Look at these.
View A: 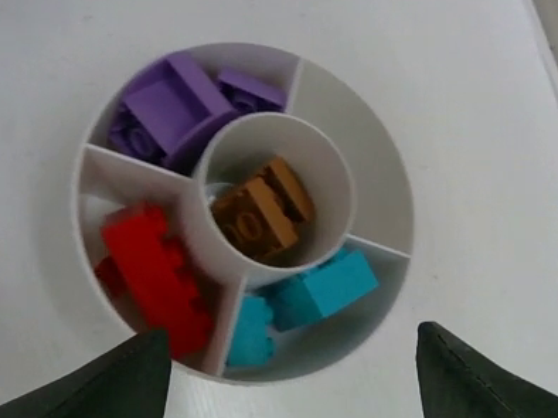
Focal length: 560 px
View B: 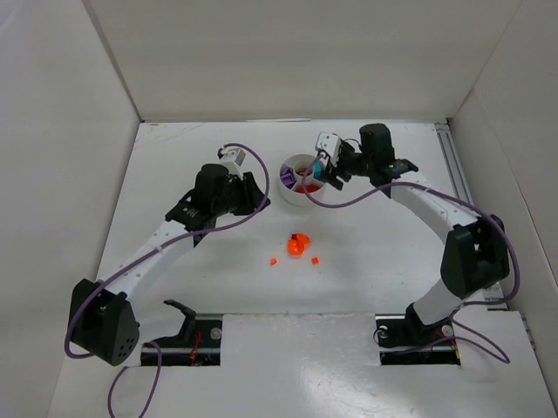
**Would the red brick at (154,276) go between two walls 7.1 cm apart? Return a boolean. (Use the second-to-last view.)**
true

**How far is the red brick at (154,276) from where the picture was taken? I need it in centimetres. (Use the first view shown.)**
22.9 cm

